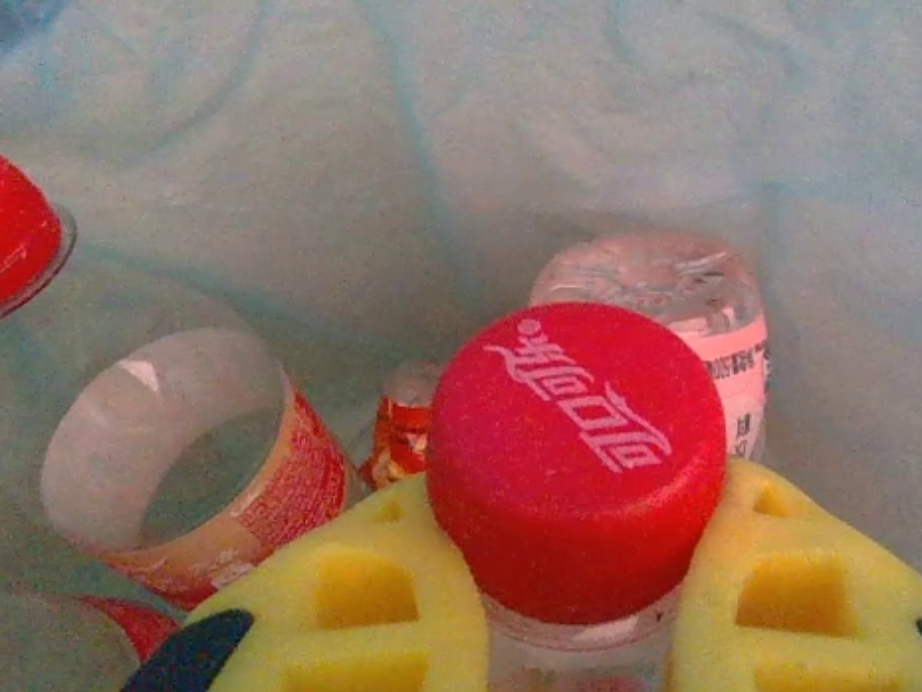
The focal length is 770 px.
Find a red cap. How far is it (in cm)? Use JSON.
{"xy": [577, 431], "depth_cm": 7.2}
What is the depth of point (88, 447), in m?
0.182
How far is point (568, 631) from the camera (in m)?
0.063
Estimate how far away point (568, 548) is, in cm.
6.5
